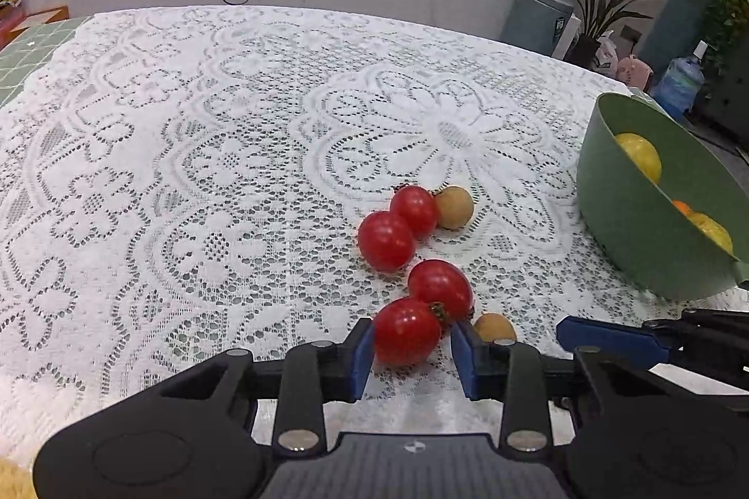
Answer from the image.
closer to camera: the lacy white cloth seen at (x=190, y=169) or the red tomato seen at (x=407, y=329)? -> The red tomato
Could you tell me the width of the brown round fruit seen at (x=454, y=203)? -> 2.3 centimeters
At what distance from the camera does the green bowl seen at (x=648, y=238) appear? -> 21.7 centimeters
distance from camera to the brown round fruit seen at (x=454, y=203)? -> 23.2 centimeters
